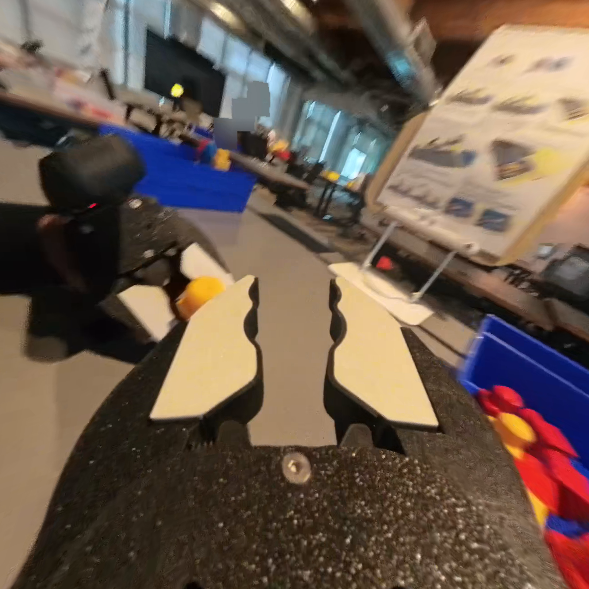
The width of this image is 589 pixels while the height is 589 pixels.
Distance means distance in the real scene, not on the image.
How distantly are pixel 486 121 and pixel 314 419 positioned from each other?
63.3 cm

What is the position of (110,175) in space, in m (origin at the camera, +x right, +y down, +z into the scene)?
(-0.093, -0.060, 0.125)

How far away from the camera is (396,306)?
0.517 m

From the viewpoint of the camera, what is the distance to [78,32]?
4486mm

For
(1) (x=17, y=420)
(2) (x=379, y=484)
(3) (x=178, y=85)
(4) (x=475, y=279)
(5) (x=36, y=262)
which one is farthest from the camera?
(3) (x=178, y=85)

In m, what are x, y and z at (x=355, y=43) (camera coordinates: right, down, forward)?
(1.150, -4.748, 4.667)

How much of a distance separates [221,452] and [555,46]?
822 mm

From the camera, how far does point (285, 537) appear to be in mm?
40

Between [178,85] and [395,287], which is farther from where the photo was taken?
[178,85]

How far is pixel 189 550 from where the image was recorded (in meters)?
0.039

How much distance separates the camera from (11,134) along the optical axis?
1269 mm

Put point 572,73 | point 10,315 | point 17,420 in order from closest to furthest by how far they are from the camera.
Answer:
point 17,420
point 10,315
point 572,73

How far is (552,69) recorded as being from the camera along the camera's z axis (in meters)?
0.456

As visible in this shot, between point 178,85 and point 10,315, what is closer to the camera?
point 10,315

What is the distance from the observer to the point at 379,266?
3.483 metres

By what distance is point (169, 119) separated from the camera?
3906 millimetres

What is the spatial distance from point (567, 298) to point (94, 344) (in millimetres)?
2601

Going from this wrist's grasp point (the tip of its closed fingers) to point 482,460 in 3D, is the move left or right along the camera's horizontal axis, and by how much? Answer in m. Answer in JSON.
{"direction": "right", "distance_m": 0.041}

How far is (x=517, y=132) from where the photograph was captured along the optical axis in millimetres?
456

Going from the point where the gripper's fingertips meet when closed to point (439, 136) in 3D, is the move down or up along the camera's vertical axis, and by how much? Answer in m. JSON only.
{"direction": "up", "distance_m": 0.323}

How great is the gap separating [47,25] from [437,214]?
7307 millimetres

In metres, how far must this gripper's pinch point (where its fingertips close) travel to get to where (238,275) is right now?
0.273

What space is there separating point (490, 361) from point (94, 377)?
18.41 inches

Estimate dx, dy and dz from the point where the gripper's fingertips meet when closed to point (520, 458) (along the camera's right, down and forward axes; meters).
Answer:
(0.207, 0.160, 0.083)

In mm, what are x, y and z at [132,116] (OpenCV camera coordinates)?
(-2726, -2989, 4155)

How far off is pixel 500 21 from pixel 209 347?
5.170 meters

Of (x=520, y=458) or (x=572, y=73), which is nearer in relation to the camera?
(x=520, y=458)
